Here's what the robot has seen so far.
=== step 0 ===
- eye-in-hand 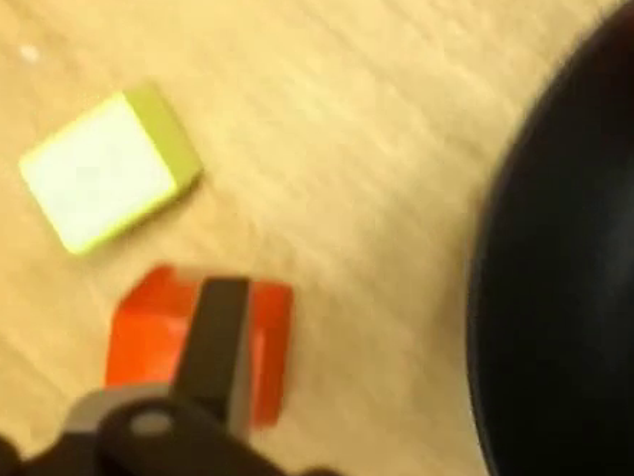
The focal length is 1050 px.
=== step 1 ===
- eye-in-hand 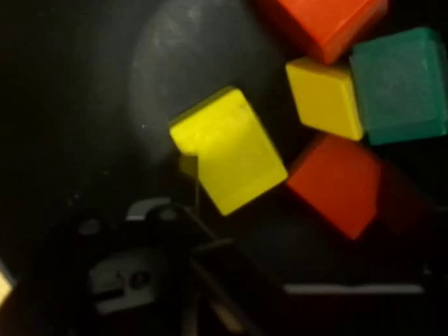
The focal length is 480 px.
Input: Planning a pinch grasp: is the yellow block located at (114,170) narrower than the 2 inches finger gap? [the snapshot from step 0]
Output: yep
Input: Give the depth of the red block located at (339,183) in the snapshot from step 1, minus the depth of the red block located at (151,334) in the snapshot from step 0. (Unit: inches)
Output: -3.6 inches
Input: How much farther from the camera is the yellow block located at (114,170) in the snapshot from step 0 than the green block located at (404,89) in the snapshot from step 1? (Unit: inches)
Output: 4.4 inches
